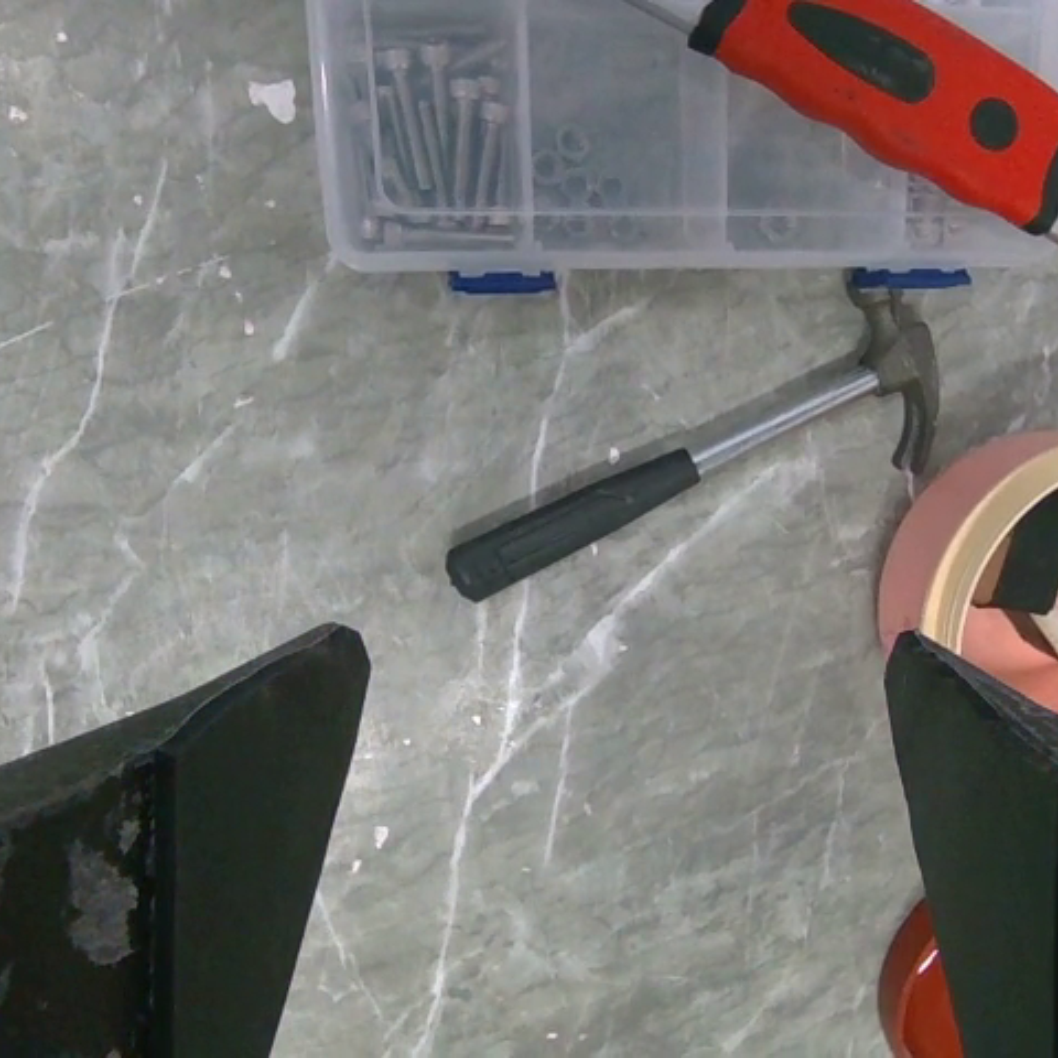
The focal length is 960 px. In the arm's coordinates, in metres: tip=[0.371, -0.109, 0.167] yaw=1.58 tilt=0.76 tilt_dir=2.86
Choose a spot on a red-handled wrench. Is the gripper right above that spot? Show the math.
Red-handled wrench: pixel (867, 65)
Going straight down, the gripper lands at: (519, 514)
Error right in the image ≈ 0.080 m
Error up in the image ≈ 0.117 m
Image right, in the arm's axes = (cos(yaw), sin(yaw)) = (cos(1.58), sin(1.58)) = (-0.009, 1.000)
Image up, in the arm's axes = (-sin(yaw), cos(yaw)) = (-1.000, -0.009)
Move = error right · image right + error up · image up = 0.080 · (-0.009, 1.000) + 0.117 · (-1.000, -0.009) = (-0.118, 0.079) m
New position = tip + move = (0.371, -0.109) + (-0.118, 0.079) = (0.253, -0.030) m
Length of the move = √((-0.118)² + 0.079²) = 0.142 m
Lined up (within 0.02 m)? 0.142 ≥ 0.02, so no
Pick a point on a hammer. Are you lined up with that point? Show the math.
Hammer: pixel (563, 527)
Going straight down, the gripper lands at: (519, 514)
Error right in the image ≈ 0.013 m
Error up in the image ≈ -0.004 m
Image right, in the arm's axes = (cos(yaw), sin(yaw)) = (cos(1.58), sin(1.58)) = (-0.009, 1.000)
Image up, in the arm's axes = (-sin(yaw), cos(yaw)) = (-1.000, -0.009)
Move = error right · image right + error up · image up = 0.013 · (-0.009, 1.000) + (-0.004) · (-1.000, -0.009) = (0.004, 0.013) m
New position = tip + move = (0.371, -0.109) + (0.004, 0.013) = (0.375, -0.096) m
Length of the move = √(0.004² + 0.013²) = 0.014 m
Lined up (within 0.02 m)? 0.014 < 0.02, so yes
